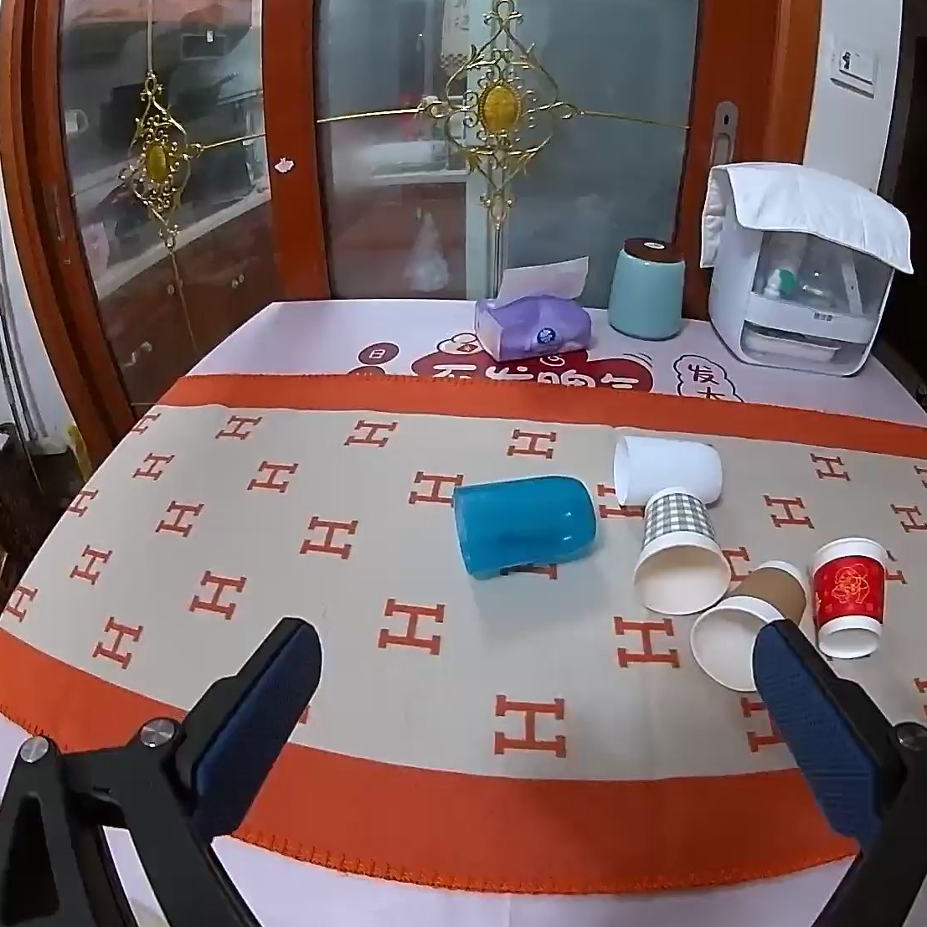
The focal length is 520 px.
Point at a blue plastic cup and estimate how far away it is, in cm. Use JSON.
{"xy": [526, 520], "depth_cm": 38.3}
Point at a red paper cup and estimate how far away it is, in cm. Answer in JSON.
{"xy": [847, 566], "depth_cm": 34.2}
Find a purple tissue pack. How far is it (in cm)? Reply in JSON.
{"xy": [526, 327], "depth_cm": 64.6}
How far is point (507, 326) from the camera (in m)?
0.636
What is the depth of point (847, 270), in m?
0.590
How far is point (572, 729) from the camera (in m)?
0.309
